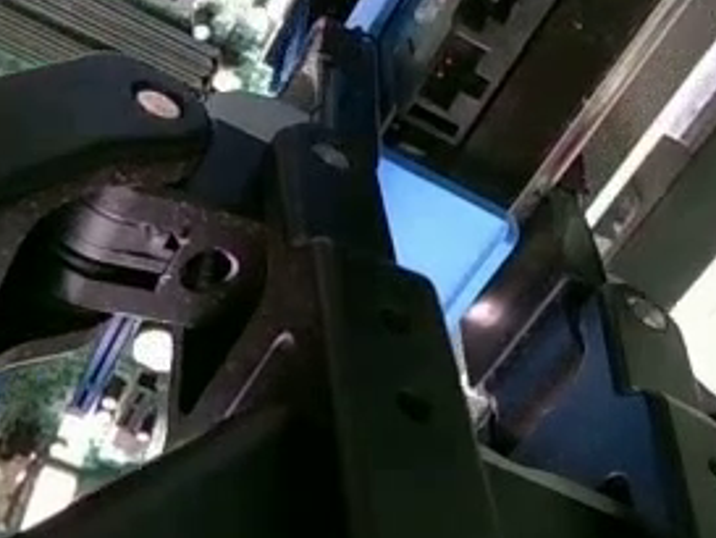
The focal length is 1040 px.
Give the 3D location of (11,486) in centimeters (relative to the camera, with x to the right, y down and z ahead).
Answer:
(-14.6, 9.1, 44.4)

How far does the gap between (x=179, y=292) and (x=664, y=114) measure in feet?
0.431

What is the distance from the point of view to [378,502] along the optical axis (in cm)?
7.2

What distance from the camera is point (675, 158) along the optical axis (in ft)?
0.687

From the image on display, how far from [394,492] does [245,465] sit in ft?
0.041

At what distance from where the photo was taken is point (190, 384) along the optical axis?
110mm

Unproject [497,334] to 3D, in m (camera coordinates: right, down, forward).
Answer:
(0.019, 0.009, 0.142)

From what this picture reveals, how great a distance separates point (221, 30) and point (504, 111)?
0.228 m

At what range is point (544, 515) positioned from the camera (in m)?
0.088

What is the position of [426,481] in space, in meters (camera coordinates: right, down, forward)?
(0.005, 0.015, 0.076)

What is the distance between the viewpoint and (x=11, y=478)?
445 mm

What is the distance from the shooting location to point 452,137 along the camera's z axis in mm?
148

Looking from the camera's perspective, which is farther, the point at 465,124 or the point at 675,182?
the point at 675,182

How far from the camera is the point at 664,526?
0.089 meters

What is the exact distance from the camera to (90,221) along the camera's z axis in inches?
4.07

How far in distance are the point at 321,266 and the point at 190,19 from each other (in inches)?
10.97

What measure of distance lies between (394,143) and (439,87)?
11 millimetres

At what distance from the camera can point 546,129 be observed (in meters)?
0.147

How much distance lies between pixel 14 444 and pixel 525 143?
36.3cm
